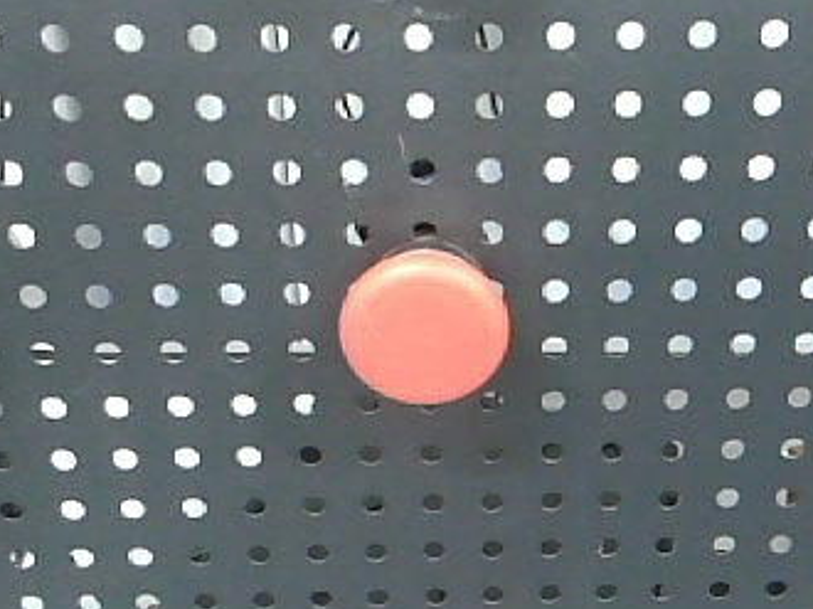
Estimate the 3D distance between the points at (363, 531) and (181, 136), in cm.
11.7
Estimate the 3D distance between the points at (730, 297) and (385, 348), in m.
0.086
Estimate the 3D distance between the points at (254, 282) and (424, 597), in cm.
10.5
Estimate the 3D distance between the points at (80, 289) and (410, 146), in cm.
8.8
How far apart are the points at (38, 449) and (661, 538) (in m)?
0.166
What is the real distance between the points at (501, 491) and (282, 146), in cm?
10.9
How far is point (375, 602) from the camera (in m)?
0.337
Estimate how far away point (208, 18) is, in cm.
26.4
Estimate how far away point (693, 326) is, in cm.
30.0
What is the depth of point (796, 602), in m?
0.344
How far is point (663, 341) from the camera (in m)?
0.301
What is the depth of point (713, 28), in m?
0.269
